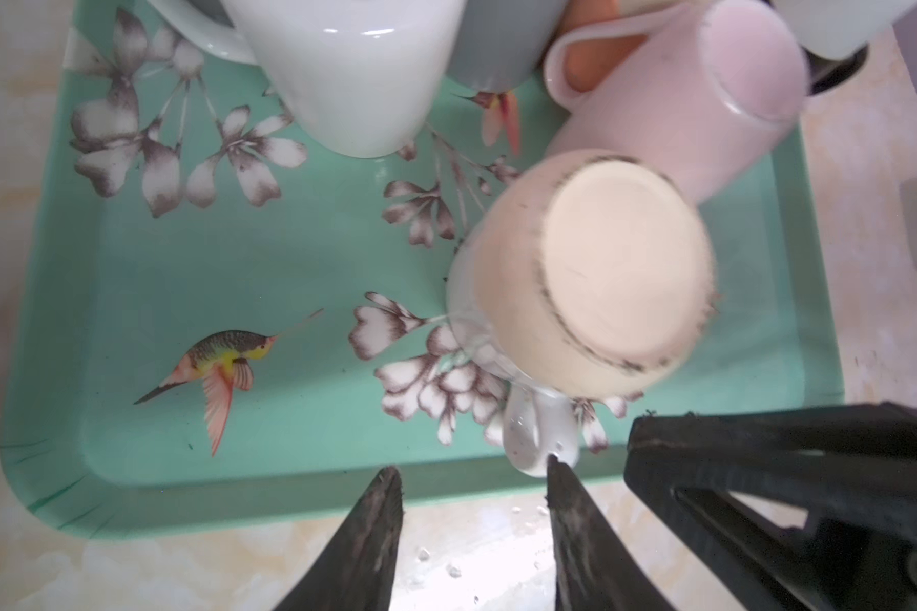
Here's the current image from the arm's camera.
(1) Is a left pan the correct fix for the tray near (153, 269) being off-centre?
Solution: yes
(2) Should the gripper head left in the camera's view if it wants to get sideways closer to the handle near (205, 32)?
Solution: yes
(3) If I nudge the handle near (205, 32) horizontally to decrease its separation from the gripper, does it move right or left?
Solution: right
